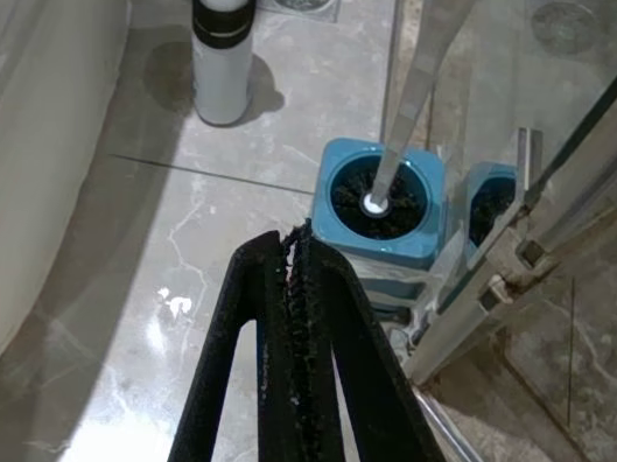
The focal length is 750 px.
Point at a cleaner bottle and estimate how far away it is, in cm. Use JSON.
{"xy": [223, 15], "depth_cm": 66.5}
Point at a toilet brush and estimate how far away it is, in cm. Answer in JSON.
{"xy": [430, 49], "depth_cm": 41.6}
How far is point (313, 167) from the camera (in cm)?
80.5
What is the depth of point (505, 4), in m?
0.860
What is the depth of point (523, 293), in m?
0.461
